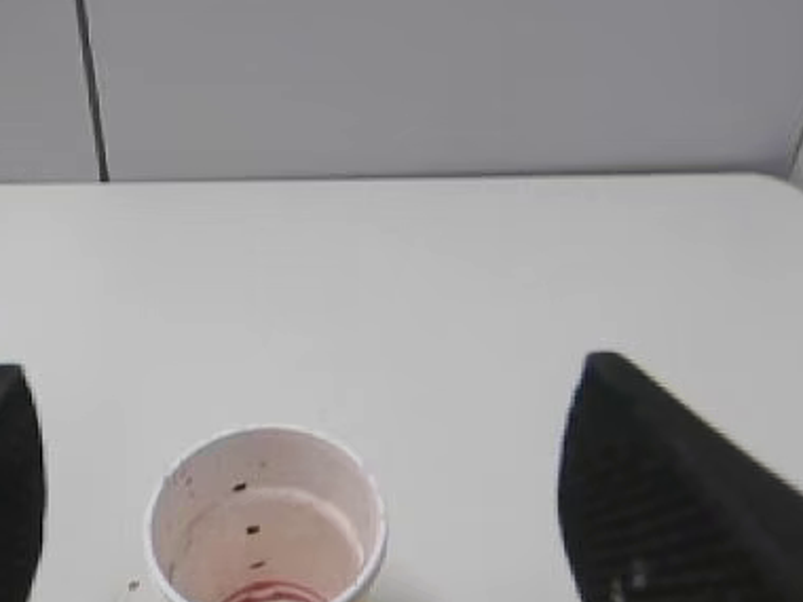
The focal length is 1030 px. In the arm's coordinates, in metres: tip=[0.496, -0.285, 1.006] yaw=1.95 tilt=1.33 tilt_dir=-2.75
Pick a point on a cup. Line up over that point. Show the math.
Cup: at (265, 598)
Spot straight below the gripper: below the image
Gap right in the image ≈ -0.021 m
Gap up in the image ≈ 0.121 m
Image right, in the arm's axes = (cos(yaw), sin(yaw)) = (cos(1.95), sin(1.95)) = (-0.370, 0.929)
Image up, in the arm's axes = (-sin(yaw), cos(yaw)) = (-0.929, -0.370)
Move = gap right × image right + gap up × image up = -0.021 × (-0.370, 0.929) + 0.121 × (-0.929, -0.370) = (-0.105, -0.064) m
Target = tip + move = (0.496, -0.285) + (-0.105, -0.064) = (0.391, -0.349) m
Distance to move = √((-0.105)² + (-0.064)²) = 0.123 m
Lined up already (within 0.02 m)? 0.123 ≥ 0.02, so no
